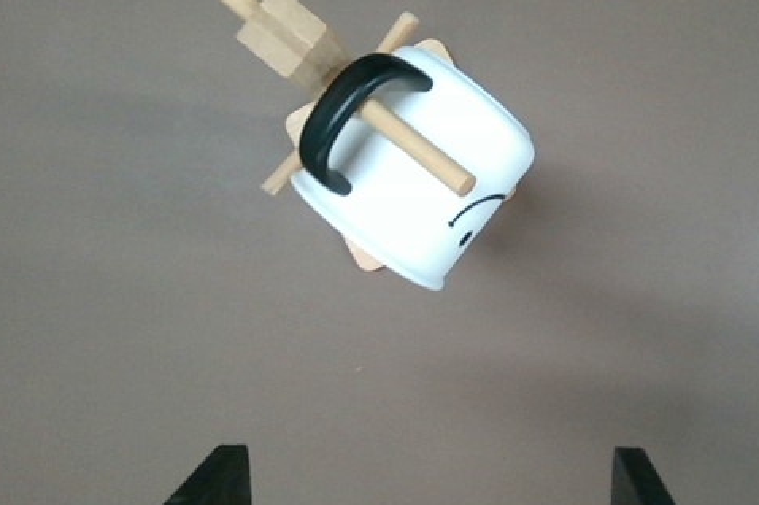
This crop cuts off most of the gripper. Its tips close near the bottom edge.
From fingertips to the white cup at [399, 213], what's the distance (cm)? Around 14 cm, I'd say.
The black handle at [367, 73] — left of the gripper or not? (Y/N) Y
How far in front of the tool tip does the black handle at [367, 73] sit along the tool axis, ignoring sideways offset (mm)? The black handle at [367, 73]: 89 mm.
